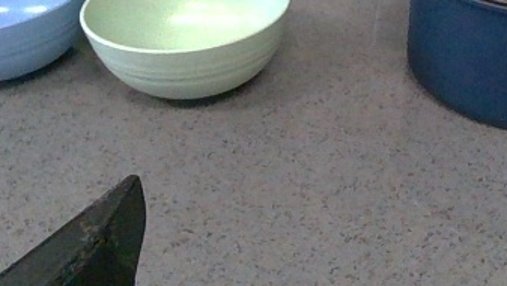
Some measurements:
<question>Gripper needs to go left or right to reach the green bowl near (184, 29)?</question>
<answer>The answer is left.</answer>
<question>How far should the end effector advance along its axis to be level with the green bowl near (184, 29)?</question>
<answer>32.0 centimetres.</answer>
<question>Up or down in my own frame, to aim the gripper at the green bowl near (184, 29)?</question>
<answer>It's down.</answer>
